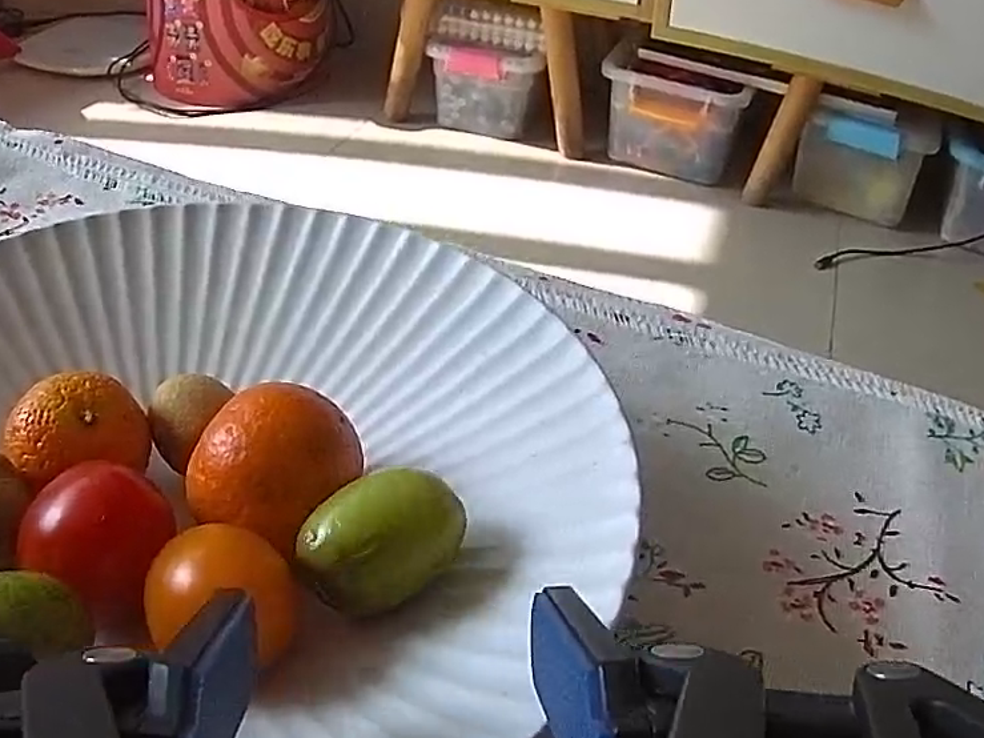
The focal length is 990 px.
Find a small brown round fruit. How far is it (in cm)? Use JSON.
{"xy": [183, 402], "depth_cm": 23.6}
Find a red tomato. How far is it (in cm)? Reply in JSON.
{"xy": [101, 522], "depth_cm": 19.5}
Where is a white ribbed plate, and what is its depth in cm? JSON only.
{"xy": [382, 721], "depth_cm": 17.1}
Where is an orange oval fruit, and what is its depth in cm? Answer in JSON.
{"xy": [79, 414], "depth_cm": 22.4}
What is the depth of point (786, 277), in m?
0.95
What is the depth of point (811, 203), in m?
1.06
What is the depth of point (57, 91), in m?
1.29
